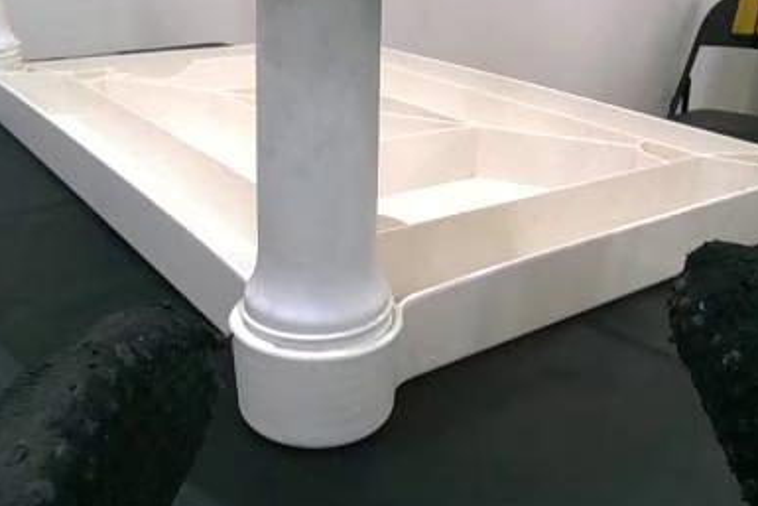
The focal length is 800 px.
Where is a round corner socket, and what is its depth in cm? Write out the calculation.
Position in the image: (310, 398)
Edges: (236, 374), (395, 376)
Span in pixels = sqrt((395 - 236)**2 + (376 - 374)**2) = 159 px
Actual span ~ 4.5 cm
Distance from the camera = focal length * actual span / span in pixels = 800 * 4.5 / 159 = 22.6 cm
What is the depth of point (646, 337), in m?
0.306
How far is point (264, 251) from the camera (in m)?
0.213
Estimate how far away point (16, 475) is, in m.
0.061
